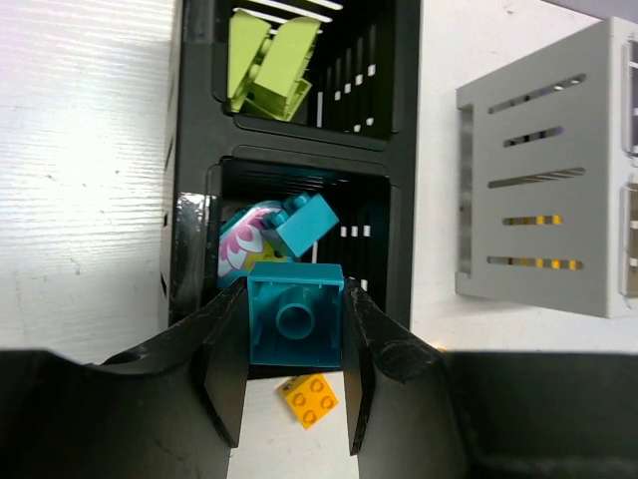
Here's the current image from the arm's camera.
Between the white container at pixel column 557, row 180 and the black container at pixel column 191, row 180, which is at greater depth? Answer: the white container
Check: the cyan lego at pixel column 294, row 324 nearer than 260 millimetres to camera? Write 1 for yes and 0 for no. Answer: 1
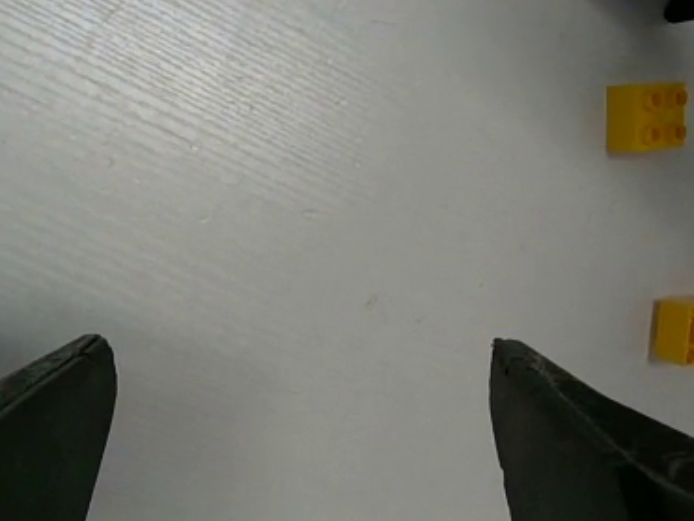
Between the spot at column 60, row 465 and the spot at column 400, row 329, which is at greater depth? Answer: the spot at column 400, row 329
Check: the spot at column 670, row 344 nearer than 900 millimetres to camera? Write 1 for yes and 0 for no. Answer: 1
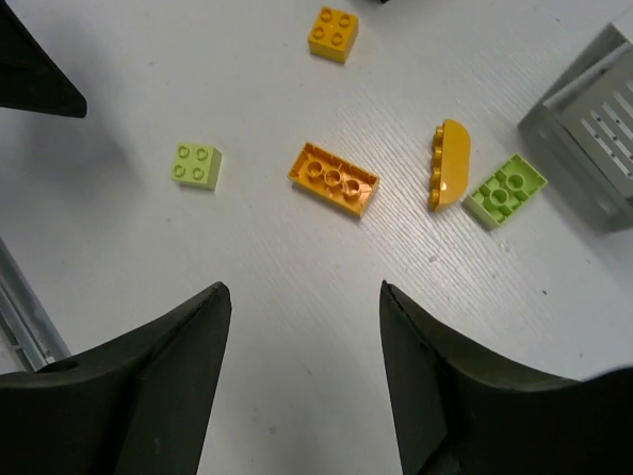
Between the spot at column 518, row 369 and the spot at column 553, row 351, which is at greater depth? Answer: the spot at column 553, row 351
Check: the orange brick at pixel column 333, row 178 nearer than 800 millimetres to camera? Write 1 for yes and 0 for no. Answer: 1
